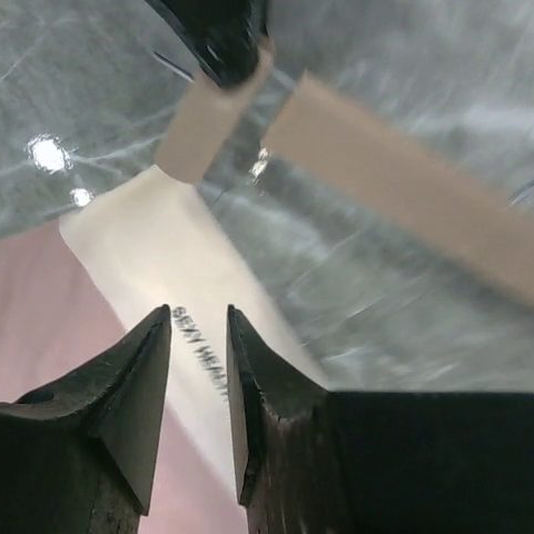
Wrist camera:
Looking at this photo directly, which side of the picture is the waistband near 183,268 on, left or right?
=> left
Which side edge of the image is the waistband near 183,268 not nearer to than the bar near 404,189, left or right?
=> right
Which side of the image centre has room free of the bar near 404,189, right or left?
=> left
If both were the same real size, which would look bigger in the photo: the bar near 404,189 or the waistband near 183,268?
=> the bar
